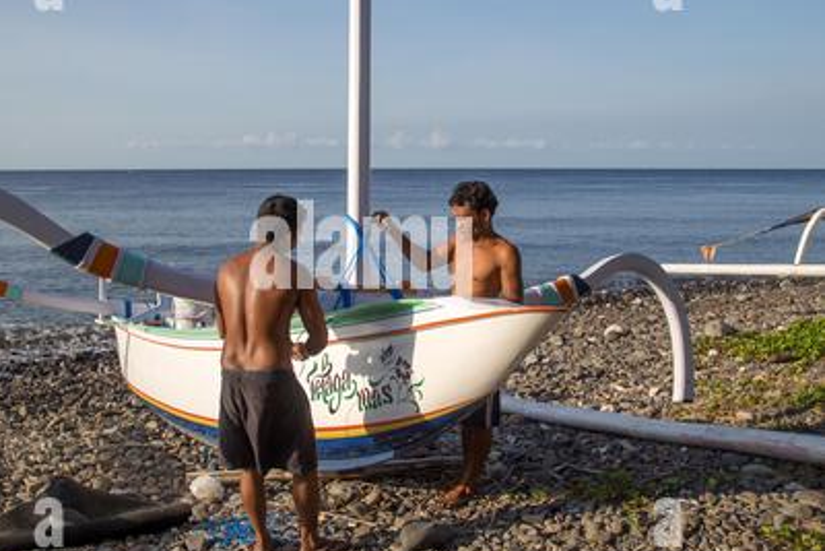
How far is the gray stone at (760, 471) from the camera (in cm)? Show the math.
Edges: (740, 469), (775, 472)
Real size ≈ 22.4 cm
Apparent size = √((775 − 740)² + (472 − 469)²) = 35 px
Focal length ≈ 920 px
Depth = focal length × real size ÷ apparent size = 920 × 22.4 ÷ 35 = 588.8 cm
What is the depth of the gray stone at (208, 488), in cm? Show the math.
Edges: (188, 488), (224, 488)
Real size ≈ 24.1 cm
Apparent size = 224 − 188 = 36 px
Depth = focal length × real size ÷ apparent size = 920 × 24.1 ÷ 36 = 615.9 cm
